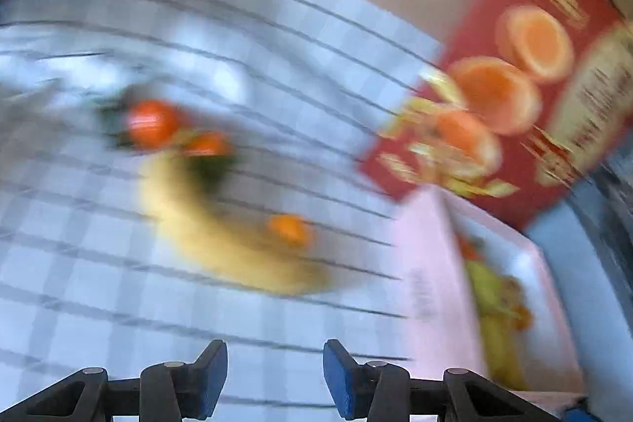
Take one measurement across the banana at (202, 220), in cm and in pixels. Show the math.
Actual size ≈ 12.9 cm
Opposite edges: (143, 174), (295, 294)
Size in pixels = √((295 - 143)² + (294 - 174)²) = 194 px
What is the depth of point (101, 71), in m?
0.26
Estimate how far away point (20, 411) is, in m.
0.06
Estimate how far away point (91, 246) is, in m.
0.21
